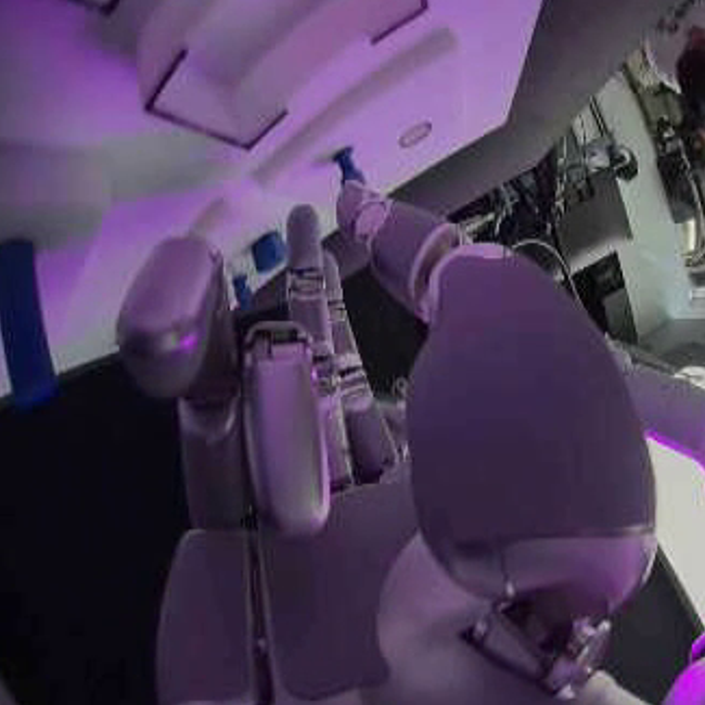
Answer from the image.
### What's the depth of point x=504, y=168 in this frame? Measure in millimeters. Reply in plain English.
In camera coordinates, point x=504, y=168 has a depth of 416 millimeters.

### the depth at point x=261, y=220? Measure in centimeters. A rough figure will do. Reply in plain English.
The camera sees point x=261, y=220 at a depth of 18 centimeters.

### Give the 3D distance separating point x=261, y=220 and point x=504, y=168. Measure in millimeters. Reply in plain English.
A string stretched from point x=261, y=220 to point x=504, y=168 would measure 440 millimeters.

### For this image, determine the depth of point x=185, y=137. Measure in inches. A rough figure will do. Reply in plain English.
The distance from the camera to point x=185, y=137 is 3 inches.

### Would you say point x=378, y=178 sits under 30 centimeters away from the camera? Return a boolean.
true

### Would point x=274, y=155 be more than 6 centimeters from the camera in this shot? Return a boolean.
true

